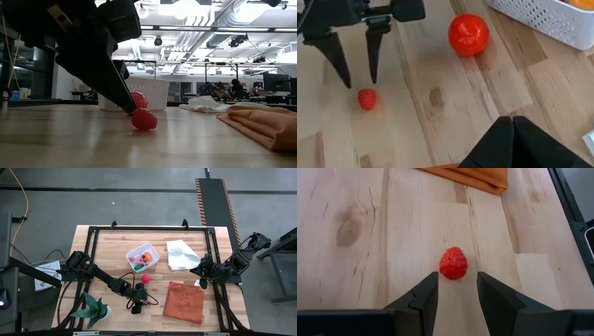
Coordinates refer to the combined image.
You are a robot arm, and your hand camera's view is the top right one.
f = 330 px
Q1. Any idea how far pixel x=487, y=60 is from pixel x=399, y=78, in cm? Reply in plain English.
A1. roughly 12 cm

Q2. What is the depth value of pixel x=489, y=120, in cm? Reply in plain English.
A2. About 39 cm.

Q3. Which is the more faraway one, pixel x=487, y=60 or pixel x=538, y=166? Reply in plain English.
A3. Pixel x=487, y=60, I'd say.

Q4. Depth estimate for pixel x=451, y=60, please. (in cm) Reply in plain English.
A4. Maybe 45 cm.

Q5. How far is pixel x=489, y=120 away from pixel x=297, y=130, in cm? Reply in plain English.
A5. Roughly 26 cm in a straight line.

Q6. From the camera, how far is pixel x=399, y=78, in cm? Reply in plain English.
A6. Approximately 46 cm.

